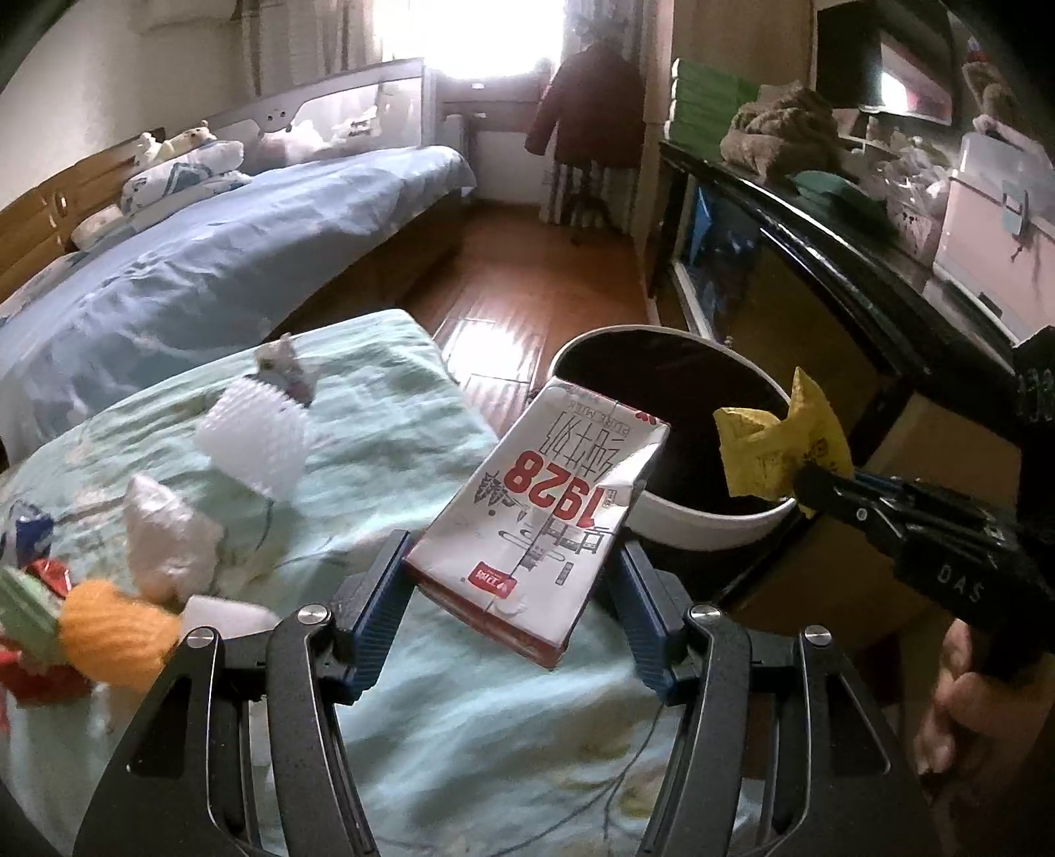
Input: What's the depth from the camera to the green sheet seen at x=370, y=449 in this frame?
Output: About 26.0 cm.
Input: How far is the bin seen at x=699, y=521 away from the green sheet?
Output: 20.5 cm
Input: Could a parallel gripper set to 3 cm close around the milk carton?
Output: nope
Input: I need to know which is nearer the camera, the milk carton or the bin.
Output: The milk carton, it seems.
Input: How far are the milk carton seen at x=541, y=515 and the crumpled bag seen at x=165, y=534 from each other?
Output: Just about 19.5 cm.
